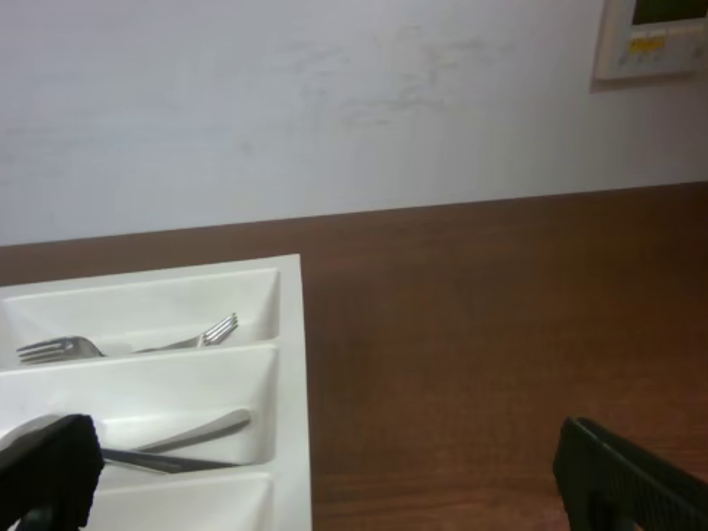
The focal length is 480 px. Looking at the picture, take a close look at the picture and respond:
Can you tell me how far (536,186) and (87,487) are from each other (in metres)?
0.627

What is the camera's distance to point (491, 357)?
36.7 cm

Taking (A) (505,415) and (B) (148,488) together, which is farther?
(A) (505,415)

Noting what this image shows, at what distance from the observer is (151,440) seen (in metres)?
0.310

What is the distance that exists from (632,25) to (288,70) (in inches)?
14.87

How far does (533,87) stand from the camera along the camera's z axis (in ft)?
1.857

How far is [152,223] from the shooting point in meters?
0.608

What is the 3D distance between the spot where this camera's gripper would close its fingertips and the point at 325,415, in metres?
0.239

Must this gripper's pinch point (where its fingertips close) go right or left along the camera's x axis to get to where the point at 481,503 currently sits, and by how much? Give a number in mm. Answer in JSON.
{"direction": "right", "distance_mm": 75}

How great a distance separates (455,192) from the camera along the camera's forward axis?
2.046 feet

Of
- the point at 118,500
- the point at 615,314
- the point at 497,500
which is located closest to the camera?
the point at 118,500

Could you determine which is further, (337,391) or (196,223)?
(196,223)

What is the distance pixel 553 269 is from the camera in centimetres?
47.6

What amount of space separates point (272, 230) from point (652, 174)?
0.490 meters

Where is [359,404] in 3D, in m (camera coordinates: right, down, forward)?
(0.003, 0.096, 0.331)

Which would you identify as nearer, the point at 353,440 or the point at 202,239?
the point at 353,440

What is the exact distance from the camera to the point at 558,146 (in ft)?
1.982

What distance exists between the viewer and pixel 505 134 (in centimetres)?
59.1

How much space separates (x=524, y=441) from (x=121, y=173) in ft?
1.728

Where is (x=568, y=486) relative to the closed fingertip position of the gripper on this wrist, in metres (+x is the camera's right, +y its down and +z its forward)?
(0.047, 0.007, -0.002)

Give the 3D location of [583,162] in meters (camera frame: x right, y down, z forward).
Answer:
(0.286, -0.129, 0.617)

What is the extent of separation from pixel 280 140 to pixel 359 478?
411 millimetres

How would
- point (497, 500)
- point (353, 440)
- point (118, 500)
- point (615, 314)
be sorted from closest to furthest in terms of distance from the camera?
point (118, 500), point (497, 500), point (353, 440), point (615, 314)

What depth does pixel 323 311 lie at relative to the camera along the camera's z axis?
0.430m

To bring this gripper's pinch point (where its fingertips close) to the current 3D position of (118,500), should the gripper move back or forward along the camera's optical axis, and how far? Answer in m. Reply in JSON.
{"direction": "forward", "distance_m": 0.124}

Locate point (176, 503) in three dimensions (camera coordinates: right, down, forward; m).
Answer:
(-0.086, 0.115, 0.225)

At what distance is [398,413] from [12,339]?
32.4 centimetres
